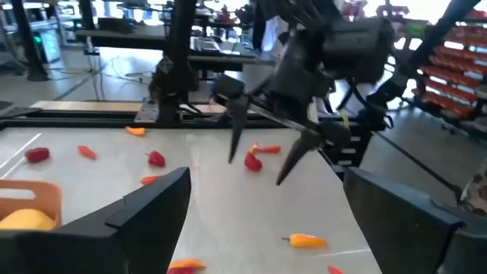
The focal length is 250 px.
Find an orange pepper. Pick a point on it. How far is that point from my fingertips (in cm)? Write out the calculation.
Where the fingertips would meet: at (268, 182), depth ≈ 11.0 cm
Orange pepper: at (301, 240), depth ≈ 34.6 cm
Ahead = object depth − fingertip depth = 34.6 − 11.0 = 23.6 cm
Right of the fingertips ≈ 6.9 cm
Down from the fingertips ≈ 12.4 cm
Total distance = √(ahead² + right² + down²) = √(23.6² + 6.9² + 12.4²) = 27.5 cm
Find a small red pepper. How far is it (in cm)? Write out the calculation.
Pixel: (253, 163)
Edge pixels: (245, 156), (259, 170)
Apparent span = √((259 − 245)² + (170 − 156)²) = 20 px
Physical span ≈ 4.0 cm
Distance = focal length × physical span ÷ apparent span = 250 × 4.0 ÷ 20 = 50.0 cm
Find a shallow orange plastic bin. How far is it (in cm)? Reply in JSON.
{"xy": [44, 202], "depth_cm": 31.0}
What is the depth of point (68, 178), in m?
0.433
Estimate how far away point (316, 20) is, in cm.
29.8
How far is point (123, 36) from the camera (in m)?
1.081
